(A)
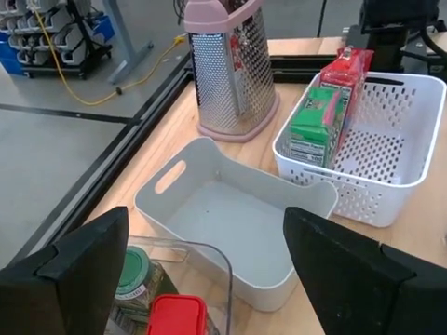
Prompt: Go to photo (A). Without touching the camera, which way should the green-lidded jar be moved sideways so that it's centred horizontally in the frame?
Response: right

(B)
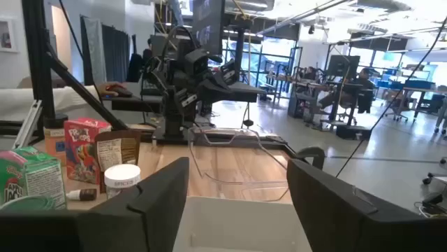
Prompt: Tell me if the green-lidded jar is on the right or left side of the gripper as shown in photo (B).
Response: left

